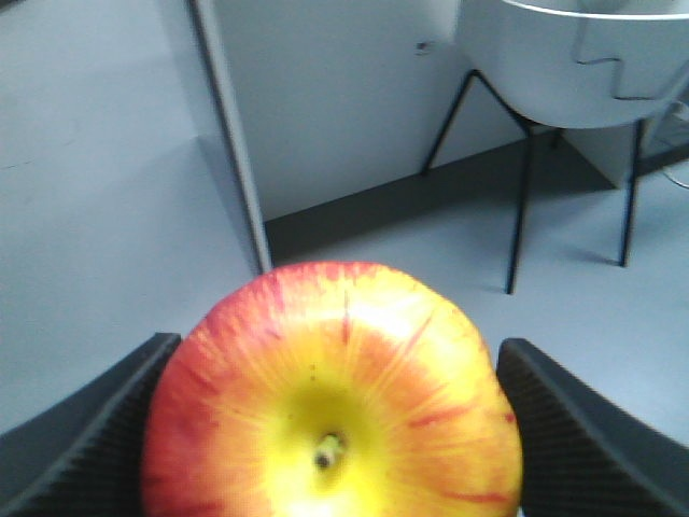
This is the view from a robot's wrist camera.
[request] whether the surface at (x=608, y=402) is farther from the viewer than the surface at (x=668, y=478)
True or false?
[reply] True
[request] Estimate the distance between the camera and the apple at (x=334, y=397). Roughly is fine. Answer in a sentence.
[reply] The distance from the camera to the apple at (x=334, y=397) is 10 centimeters.
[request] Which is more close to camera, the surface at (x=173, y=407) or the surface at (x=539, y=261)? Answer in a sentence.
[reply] In the depth comparison of the surface at (x=173, y=407) and the surface at (x=539, y=261), the closer one is the surface at (x=173, y=407).
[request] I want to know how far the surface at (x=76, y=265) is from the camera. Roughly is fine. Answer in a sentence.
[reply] From the look of it, the surface at (x=76, y=265) is 152 centimeters from the camera.
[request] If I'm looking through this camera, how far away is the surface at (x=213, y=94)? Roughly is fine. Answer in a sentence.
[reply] The camera is separated from the surface at (x=213, y=94) by 90 centimeters.
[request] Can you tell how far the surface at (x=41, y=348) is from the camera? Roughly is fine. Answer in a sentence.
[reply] The distance from the camera to the surface at (x=41, y=348) is 136 centimeters.
